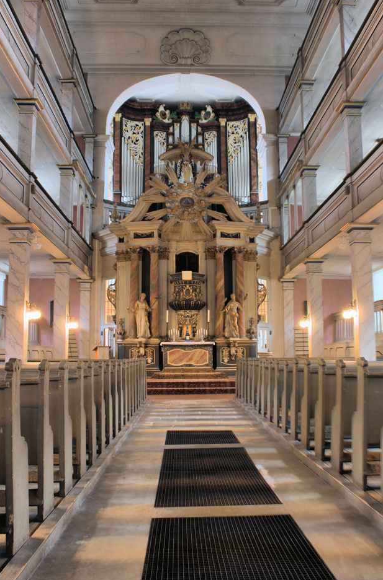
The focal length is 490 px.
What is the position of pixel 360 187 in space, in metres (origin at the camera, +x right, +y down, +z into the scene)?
(3.35, -2.04, 9.67)

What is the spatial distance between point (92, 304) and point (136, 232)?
350cm

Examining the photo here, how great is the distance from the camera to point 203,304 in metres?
14.8

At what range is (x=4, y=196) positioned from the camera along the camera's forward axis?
8684 mm

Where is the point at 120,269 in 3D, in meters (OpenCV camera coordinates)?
(-2.30, -0.68, 15.93)

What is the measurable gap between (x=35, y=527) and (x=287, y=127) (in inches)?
655

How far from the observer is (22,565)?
2.33 m

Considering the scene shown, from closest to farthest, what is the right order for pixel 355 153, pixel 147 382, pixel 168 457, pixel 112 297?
pixel 168 457 → pixel 355 153 → pixel 147 382 → pixel 112 297

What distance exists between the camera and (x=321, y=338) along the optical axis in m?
13.6

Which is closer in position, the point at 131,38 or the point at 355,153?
the point at 355,153

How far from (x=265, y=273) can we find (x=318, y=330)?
4.51 m

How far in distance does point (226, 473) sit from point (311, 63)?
12.5 meters

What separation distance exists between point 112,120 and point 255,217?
6.98 m

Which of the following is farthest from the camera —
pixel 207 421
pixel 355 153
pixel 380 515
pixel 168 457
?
pixel 355 153

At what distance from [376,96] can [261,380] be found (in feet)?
24.7

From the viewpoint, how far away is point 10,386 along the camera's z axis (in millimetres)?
2518

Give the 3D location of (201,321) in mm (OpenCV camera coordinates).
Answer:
(310, 970, 15352)

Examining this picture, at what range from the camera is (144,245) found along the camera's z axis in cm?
1534

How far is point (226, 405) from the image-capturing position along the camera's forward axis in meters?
9.51

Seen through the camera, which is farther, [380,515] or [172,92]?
[172,92]

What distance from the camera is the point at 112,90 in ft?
58.8

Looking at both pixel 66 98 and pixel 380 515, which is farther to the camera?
pixel 66 98

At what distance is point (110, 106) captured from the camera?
17.9 meters
